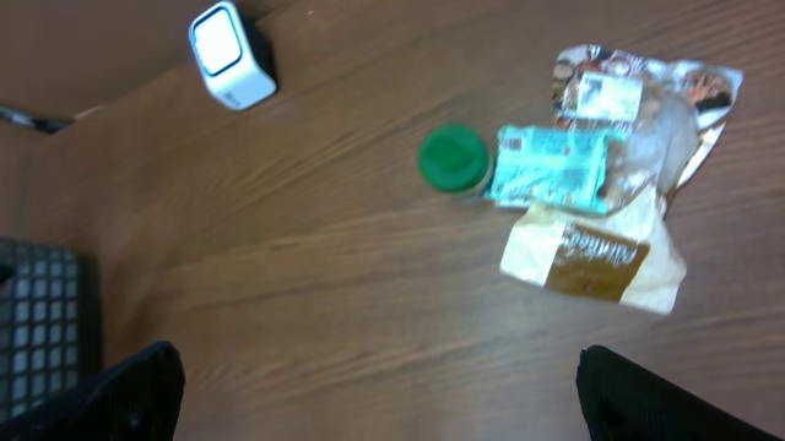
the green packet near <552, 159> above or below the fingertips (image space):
above
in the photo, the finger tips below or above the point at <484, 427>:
above
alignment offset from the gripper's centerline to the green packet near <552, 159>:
15 centimetres right, 3 centimetres down
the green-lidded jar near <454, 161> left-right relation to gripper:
right
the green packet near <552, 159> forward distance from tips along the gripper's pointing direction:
28 centimetres
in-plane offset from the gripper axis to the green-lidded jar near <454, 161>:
6 centimetres right, 4 centimetres down
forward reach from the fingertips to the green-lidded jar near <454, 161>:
29 centimetres
